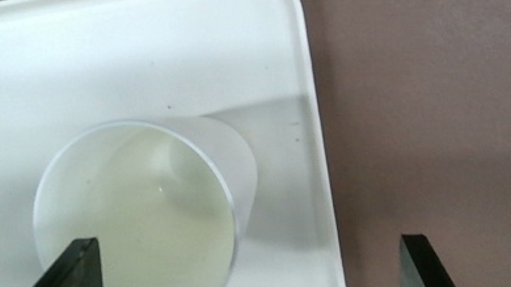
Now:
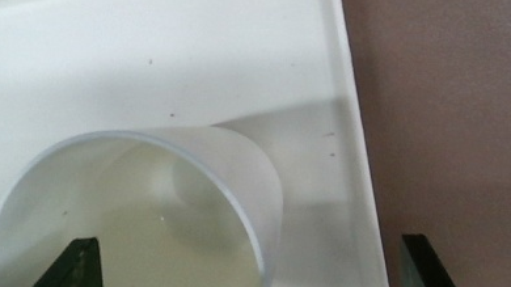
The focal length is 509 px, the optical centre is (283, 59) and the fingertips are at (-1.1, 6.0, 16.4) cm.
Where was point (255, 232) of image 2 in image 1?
[234, 202]
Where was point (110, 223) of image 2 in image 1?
[121, 191]
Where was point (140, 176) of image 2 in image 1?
[145, 154]
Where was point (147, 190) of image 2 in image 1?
[149, 165]
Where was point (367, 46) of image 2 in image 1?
[326, 53]
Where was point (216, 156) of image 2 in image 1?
[205, 141]
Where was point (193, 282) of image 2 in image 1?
[184, 238]
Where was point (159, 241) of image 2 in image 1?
[157, 207]
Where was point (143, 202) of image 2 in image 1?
[146, 175]
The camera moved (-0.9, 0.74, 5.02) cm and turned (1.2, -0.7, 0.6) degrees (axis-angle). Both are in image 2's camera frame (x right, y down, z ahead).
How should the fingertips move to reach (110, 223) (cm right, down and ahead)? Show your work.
In image 1: (121, 191)
Lens distortion: small, but the parallax is too slight for a reliable depth
Depth: about 18.3 cm
Right of the camera = (x - centre x) * depth / focal length = (110 - 283) * 18.3 / 509 = -6.2 cm
Down from the camera = (y - centre y) * depth / focal length = (223 - 59) * 18.3 / 509 = 5.9 cm
From the fingertips = (right, down, depth) - fingertips = (-6.2, 5.9, 18.3) - (-1.1, 6.0, 16.4) = (-5.1, -0.1, 1.9) cm
If I closed now, would that point be between the fingertips? no
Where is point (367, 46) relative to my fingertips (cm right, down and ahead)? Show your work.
In image 1: (326, 53)
Lens distortion: small
Without the rotation = (326, 53) rotated by (-1.2, 0.7, -0.6) degrees = (332, 63)
Disparity in x = 332 - 367 = -35 px
Pixels from centre = 332 - 283 = 49 px
Depth = (focal length * move right - pixels from centre * move ahead) / disparity = (509 * (-0.9) - 49 * 5.02) / (-35) = (-458.1 - 245.98) / (-35) = -704.08 / (-35) = 20.1 cm
Right of the camera = (x - centre x) * depth / focal length = (367 - 283) * 20.1 / 509 = 3.3 cm
Down from the camera = (y - centre y) * depth / focal length = (46 - 59) * 20.1 / 509 = -0.5 cm
From the fingertips = (right, down, depth) - fingertips = (3.3, -0.5, 20.1) - (-1.1, 6.0, 16.4) = (4.4, -6.5, 3.7) cm
If I closed now, would that point be between the fingertips? no
